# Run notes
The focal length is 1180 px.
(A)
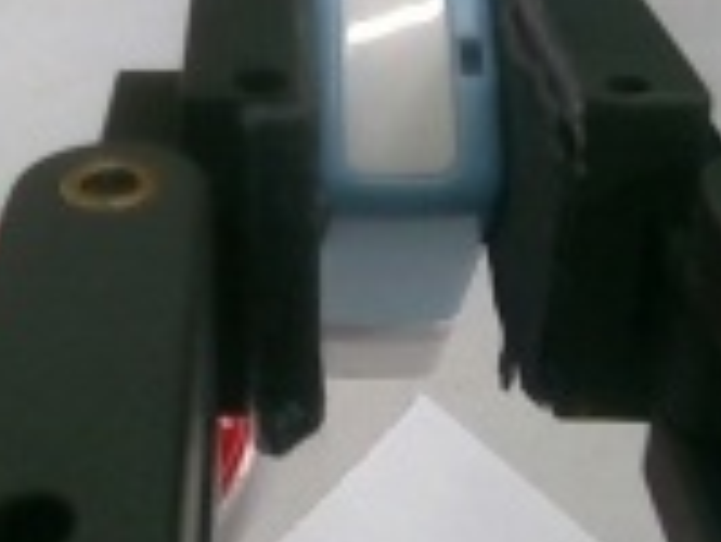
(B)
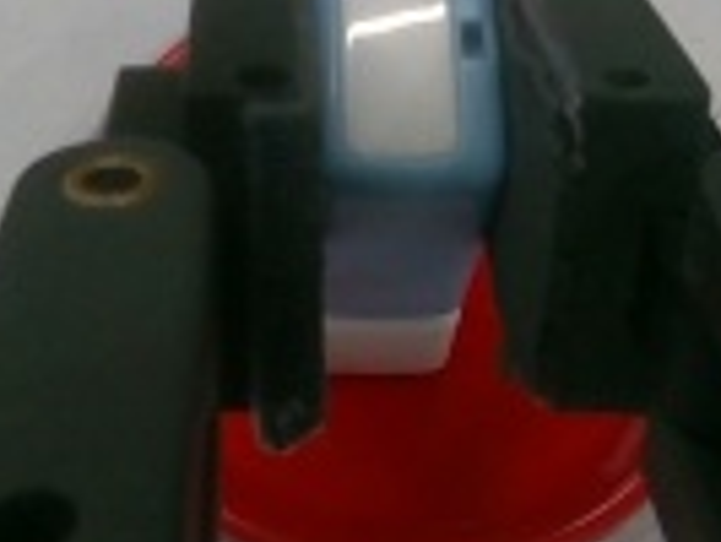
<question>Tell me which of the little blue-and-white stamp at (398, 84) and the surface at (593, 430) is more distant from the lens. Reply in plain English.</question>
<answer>Between the surface at (593, 430) and the little blue-and-white stamp at (398, 84), the one that lies farther from the camera is the surface at (593, 430).</answer>
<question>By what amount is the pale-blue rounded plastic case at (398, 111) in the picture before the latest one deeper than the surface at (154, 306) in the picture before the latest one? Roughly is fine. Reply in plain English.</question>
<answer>The depth of the pale-blue rounded plastic case at (398, 111) in the picture before the latest one minus the depth of the surface at (154, 306) in the picture before the latest one comes out to 3 centimetres.</answer>
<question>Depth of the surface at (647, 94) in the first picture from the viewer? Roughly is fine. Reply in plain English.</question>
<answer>The distance from the camera to the surface at (647, 94) in the first picture is 8 centimetres.</answer>
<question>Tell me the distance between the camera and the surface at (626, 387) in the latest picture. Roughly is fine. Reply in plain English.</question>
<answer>By my estimate, the surface at (626, 387) in the latest picture is 9 centimetres from the camera.</answer>
